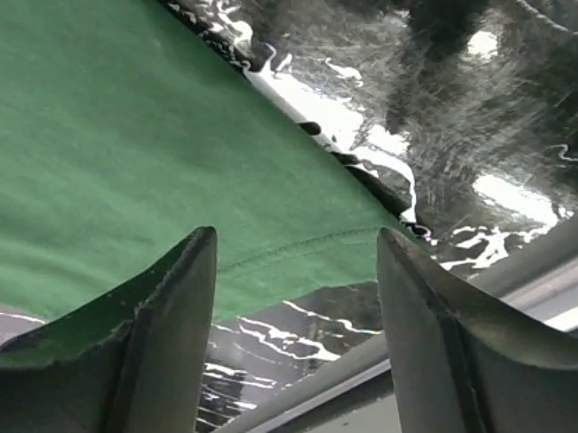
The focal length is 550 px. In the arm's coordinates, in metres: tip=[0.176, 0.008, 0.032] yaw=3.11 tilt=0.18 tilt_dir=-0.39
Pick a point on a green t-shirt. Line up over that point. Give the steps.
Green t-shirt: pixel (46, 129)
Where the gripper would land: (309, 173)
Gap right in the image ~ -0.082 m
Gap up in the image ~ 0.008 m
Image right, in the arm's axes = (cos(yaw), sin(yaw)) = (cos(3.11), sin(3.11)) = (-1.000, 0.032)
Image up, in the arm's axes = (-sin(yaw), cos(yaw)) = (-0.032, -1.000)
Move = gap right * image right + gap up * image up = -0.082 * (-1.000, 0.032) + 0.008 * (-0.032, -1.000) = (0.082, -0.011) m
New position = tip + move = (0.176, 0.008) + (0.082, -0.011) = (0.258, -0.003) m
Distance to move = sqrt(0.082**2 + (-0.011)**2) = 0.083 m
Lined up already (within 0.02 m)? 0.083 >= 0.02, so no
